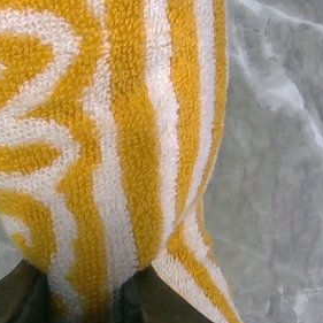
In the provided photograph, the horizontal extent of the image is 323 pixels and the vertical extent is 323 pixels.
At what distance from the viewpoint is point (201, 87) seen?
11.5 cm

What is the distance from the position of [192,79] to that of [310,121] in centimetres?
9.2

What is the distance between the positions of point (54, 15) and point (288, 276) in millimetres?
155

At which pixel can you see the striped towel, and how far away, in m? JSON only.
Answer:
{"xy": [74, 113], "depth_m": 0.099}

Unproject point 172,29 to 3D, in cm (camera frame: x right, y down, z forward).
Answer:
(0.2, -3.0, 10.6)

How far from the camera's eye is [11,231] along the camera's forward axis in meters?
0.105

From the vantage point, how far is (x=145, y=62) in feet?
0.338

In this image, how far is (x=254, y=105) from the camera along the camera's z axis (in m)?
0.185

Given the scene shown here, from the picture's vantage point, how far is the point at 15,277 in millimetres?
101

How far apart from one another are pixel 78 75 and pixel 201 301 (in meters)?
0.086

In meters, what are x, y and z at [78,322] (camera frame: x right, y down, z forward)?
(-0.019, 0.037, 0.101)

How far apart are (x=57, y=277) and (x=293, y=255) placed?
128 millimetres

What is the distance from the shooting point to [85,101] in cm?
9.9

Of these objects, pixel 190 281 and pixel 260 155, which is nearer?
pixel 190 281

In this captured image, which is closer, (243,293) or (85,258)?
(85,258)

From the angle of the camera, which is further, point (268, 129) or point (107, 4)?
point (268, 129)

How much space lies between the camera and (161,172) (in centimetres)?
10.9

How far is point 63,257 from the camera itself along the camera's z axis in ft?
0.332
